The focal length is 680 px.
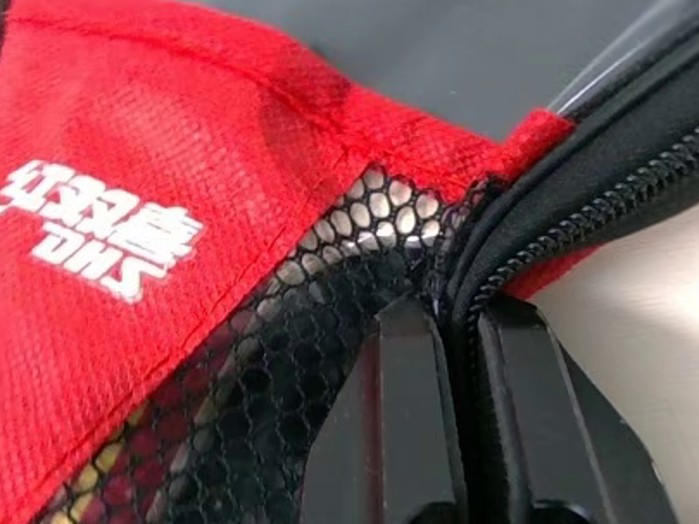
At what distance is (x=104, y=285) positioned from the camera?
10.3 centimetres

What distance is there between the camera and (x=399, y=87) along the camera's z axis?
0.110 m

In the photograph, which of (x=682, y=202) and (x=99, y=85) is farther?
(x=99, y=85)

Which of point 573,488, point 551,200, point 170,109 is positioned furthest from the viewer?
point 170,109

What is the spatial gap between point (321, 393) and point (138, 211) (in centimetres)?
4.3

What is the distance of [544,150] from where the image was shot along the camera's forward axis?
0.089 metres

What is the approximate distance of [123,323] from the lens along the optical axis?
0.321 ft

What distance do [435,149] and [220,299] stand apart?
3.8 cm

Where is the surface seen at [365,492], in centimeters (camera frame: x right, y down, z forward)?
(0.1, 2.1, 6.2)

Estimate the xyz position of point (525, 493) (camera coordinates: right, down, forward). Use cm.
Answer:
(1.6, 2.1, 6.0)

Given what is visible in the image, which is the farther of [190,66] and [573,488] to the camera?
[190,66]

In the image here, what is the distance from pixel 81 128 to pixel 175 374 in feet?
0.170

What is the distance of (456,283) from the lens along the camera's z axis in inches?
3.27

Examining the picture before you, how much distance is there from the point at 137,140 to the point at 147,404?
0.045 metres

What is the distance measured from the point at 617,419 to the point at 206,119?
0.077m

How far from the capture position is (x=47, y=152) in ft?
0.397

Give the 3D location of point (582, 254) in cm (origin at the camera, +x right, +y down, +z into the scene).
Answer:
(3.1, -0.1, 8.9)

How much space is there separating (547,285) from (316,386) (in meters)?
0.035

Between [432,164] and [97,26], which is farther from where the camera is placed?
[97,26]

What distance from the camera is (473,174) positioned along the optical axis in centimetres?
9.4

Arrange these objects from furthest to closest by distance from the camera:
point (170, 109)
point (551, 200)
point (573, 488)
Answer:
point (170, 109) > point (551, 200) > point (573, 488)

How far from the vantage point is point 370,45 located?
114 millimetres

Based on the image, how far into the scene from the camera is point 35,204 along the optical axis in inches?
4.57
